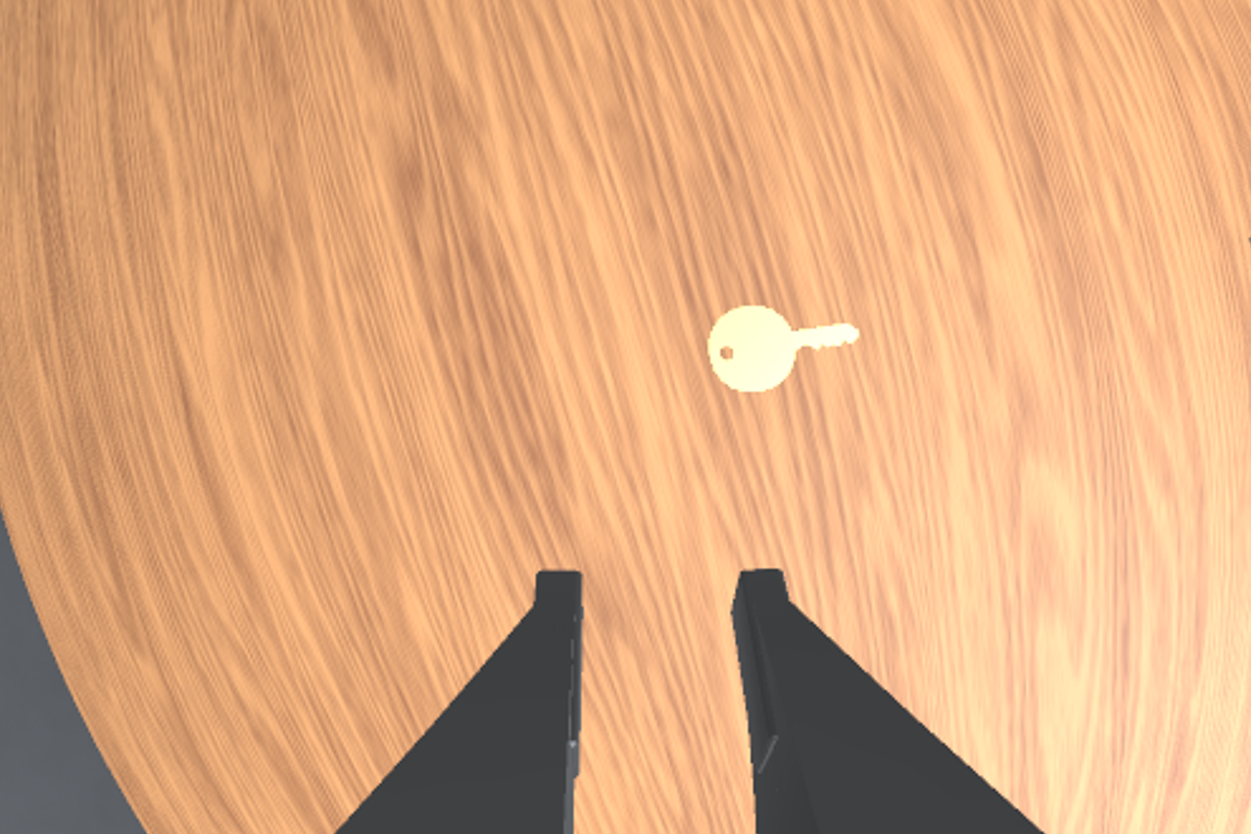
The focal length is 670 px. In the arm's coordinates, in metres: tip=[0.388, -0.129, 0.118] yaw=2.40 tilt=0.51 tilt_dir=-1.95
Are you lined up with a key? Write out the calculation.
Key: pixel (764, 347)
Spot straight below the gripper: (693, 472)
Gap right in the picture ≈ 0.019 m
Gap up in the picture ≈ 0.038 m
Picture right, in the arm's axes = (cos(yaw), sin(yaw)) = (cos(2.40), sin(2.40)) = (-0.737, 0.675)
Picture up, in the arm's axes = (-sin(yaw), cos(yaw)) = (-0.675, -0.737)
Move = gap right × picture right + gap up × picture up = 0.019 × (-0.737, 0.675) + 0.038 × (-0.675, -0.737) = (-0.040, -0.015) m
New position = tip + move = (0.388, -0.129) + (-0.040, -0.015) = (0.348, -0.144) m
Length of the move = √((-0.040)² + (-0.015)²) = 0.043 m
Lined up (within 0.02 m)? 0.043 ≥ 0.02, so no
